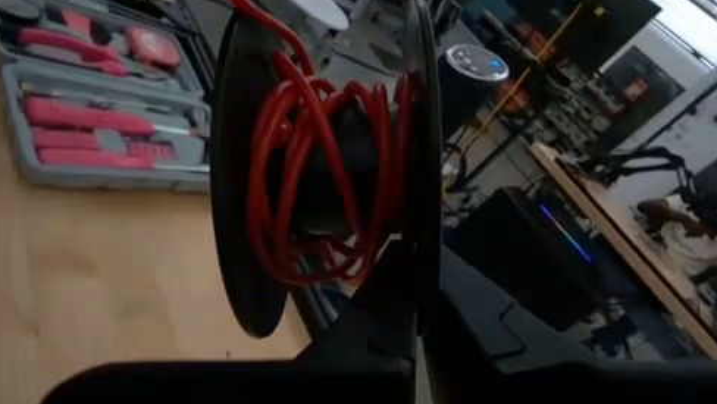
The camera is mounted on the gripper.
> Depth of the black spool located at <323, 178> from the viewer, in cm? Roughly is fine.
Approximately 12 centimetres.
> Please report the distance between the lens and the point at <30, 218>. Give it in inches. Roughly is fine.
The depth is 14 inches.
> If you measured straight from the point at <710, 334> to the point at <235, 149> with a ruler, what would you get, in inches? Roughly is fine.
roughly 89 inches
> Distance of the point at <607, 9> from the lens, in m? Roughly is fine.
It's about 2.12 metres away.
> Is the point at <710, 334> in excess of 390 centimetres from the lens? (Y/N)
N.
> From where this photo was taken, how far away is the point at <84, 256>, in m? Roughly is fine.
It's about 0.36 metres away.
